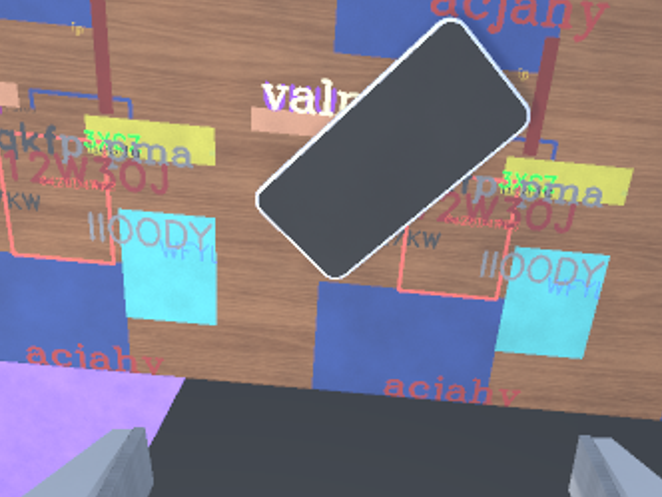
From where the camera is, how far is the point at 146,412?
137.9 centimetres

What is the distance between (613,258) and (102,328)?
336 mm

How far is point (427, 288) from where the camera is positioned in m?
0.399

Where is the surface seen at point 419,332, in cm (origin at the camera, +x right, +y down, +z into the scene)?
(5.9, 5.6, 41.1)

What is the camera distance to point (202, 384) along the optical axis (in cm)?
101.6

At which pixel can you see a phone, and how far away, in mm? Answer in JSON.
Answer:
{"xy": [395, 150], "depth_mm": 360}

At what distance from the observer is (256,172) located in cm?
38.0

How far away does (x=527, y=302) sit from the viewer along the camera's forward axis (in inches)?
15.63

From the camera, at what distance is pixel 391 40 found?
346mm

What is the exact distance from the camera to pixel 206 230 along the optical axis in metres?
0.396

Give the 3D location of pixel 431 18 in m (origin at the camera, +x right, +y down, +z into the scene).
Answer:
(0.055, -0.123, 0.340)

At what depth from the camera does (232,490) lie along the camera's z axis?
2.633ft
